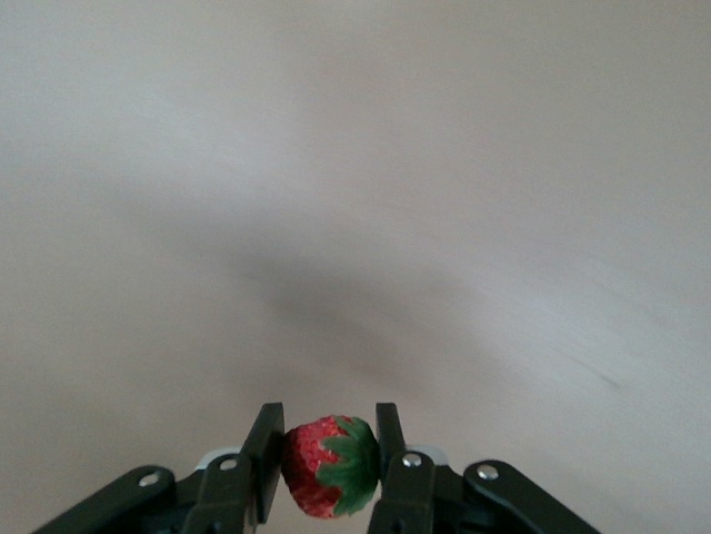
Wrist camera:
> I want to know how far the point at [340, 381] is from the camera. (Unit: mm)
288mm from the camera.
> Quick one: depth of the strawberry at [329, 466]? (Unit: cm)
It's about 13.1cm away.
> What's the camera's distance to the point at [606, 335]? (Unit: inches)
That's 10.1in.
